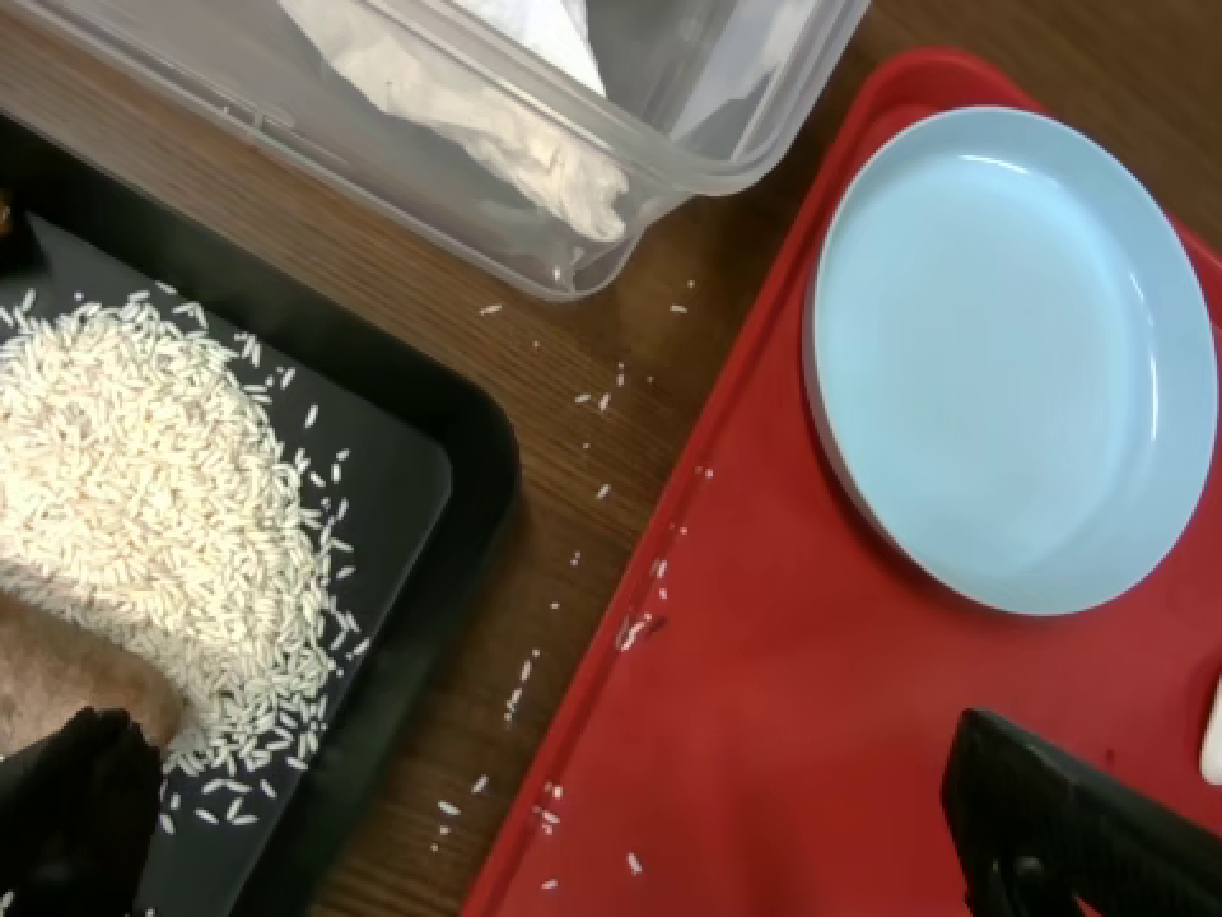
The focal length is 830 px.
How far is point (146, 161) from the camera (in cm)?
23.3
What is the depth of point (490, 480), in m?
0.228
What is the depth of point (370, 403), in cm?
24.3
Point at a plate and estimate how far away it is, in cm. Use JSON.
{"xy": [1011, 360], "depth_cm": 31.5}
